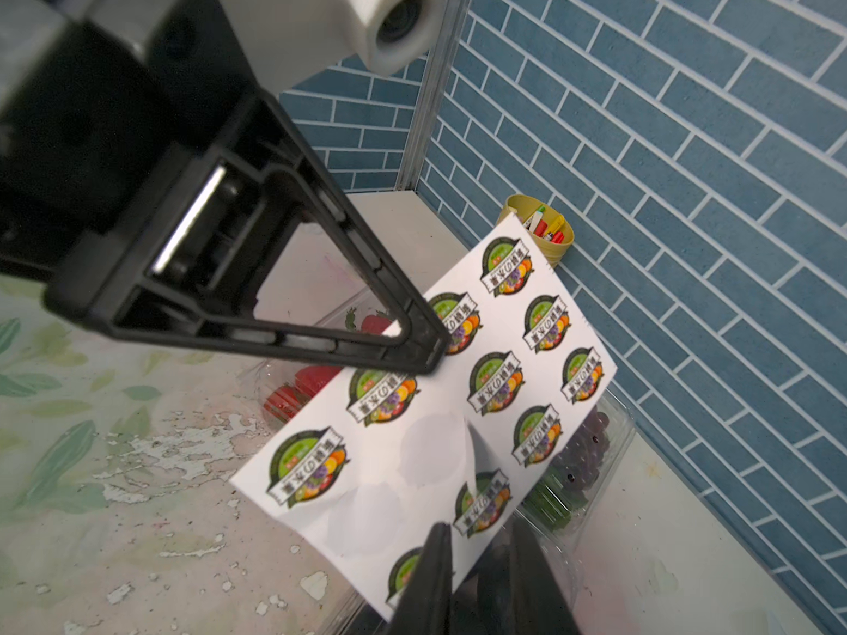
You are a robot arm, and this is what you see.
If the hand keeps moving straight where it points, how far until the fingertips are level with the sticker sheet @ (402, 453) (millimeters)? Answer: 31 millimetres
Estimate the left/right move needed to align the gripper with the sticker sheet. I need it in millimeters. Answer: 24 millimetres to the left
